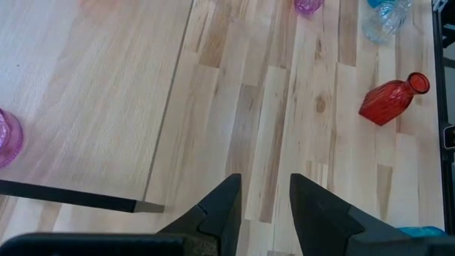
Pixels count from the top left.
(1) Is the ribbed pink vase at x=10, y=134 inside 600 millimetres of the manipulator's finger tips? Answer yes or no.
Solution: Yes
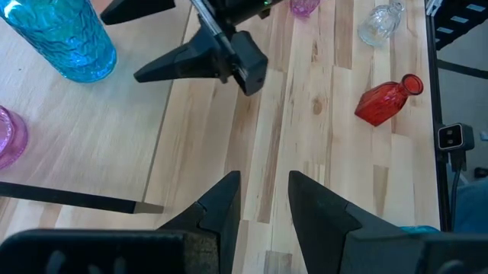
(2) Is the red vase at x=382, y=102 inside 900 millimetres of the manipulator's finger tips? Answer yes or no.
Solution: Yes
